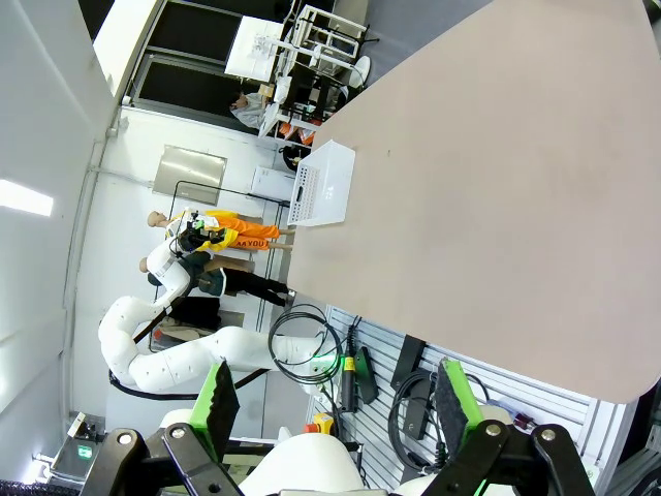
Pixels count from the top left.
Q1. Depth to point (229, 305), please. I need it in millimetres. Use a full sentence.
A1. The z-distance from the camera to point (229, 305) is 4318 millimetres.

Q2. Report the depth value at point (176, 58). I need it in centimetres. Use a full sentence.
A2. The range from the camera to point (176, 58) is 398.6 centimetres.

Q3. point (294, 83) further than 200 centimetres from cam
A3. yes

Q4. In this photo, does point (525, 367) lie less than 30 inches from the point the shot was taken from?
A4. yes

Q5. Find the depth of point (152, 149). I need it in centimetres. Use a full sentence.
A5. From the lens, point (152, 149) is about 401.7 centimetres away.

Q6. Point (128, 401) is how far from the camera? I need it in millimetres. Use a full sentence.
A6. The range from the camera to point (128, 401) is 3874 millimetres.

